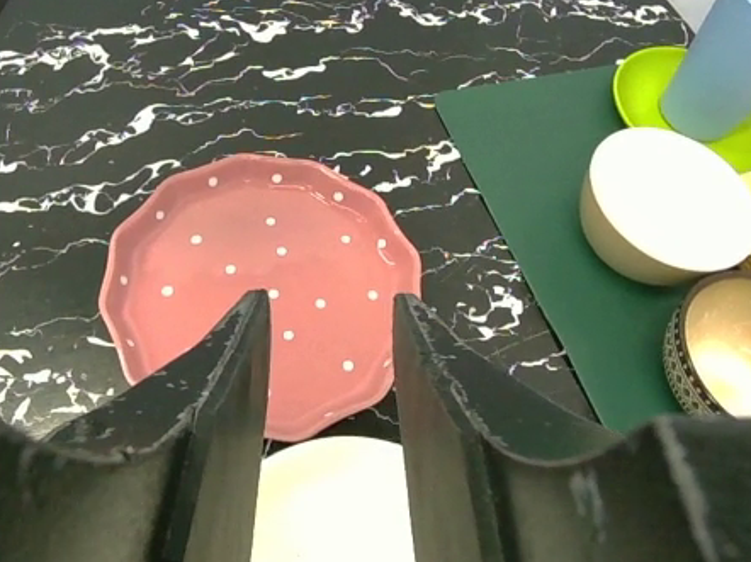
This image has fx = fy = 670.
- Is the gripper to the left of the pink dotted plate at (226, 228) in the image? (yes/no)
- no
